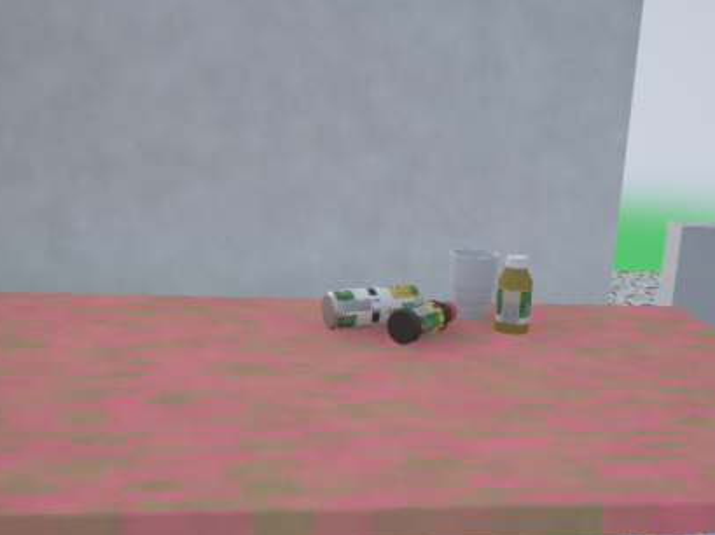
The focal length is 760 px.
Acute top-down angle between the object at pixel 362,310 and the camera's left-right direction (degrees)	24
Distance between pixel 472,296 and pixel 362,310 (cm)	17
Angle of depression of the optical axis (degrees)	12
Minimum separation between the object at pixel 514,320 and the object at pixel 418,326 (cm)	5
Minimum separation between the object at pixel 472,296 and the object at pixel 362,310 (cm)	6
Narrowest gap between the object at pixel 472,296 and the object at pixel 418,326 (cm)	4
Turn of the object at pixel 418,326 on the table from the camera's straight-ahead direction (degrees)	38
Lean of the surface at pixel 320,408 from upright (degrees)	90
